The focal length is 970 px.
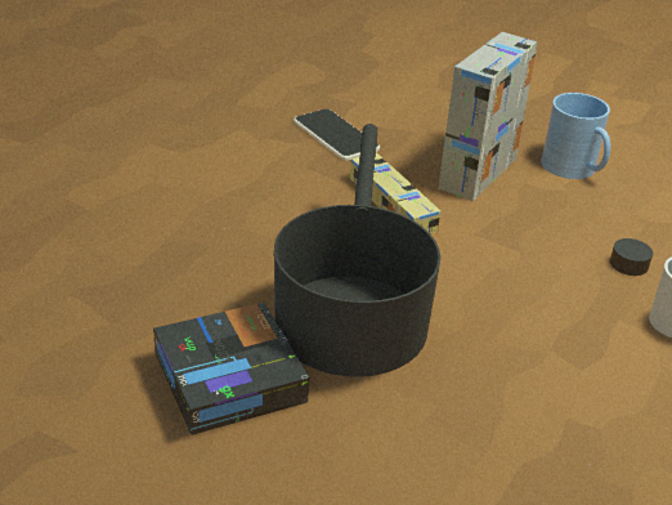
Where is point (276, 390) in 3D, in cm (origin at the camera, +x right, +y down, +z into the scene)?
(-6.6, 15.3, 108.1)

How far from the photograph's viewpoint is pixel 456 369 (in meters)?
1.17

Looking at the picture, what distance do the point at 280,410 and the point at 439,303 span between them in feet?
0.94

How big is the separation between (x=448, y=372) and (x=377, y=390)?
9.3 centimetres

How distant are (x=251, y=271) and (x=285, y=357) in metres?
0.22

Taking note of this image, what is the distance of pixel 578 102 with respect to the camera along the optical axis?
1.57 m

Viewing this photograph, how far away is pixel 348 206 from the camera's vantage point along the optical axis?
1244mm

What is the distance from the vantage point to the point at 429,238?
119.9 cm

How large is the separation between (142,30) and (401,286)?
0.93m

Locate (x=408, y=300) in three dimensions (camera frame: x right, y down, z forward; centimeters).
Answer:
(8.3, 5.5, 110.6)

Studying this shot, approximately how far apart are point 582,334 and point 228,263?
18.76 inches

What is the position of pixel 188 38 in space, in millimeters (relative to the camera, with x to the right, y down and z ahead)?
(-289, -420, 1911)

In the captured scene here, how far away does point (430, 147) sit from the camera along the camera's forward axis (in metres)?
1.61

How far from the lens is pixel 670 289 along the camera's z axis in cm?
121.5

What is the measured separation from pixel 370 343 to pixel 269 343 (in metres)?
0.12

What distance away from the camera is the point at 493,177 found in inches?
60.09

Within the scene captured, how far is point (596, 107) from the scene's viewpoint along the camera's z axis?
1.55 m

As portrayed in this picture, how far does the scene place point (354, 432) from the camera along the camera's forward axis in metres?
1.08
